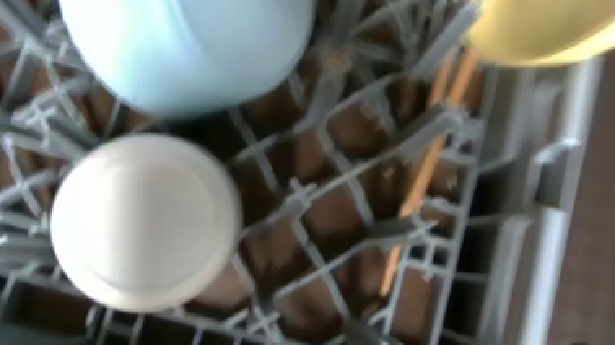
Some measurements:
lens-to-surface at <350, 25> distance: 30 cm
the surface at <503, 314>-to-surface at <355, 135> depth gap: 8 cm
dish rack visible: Yes
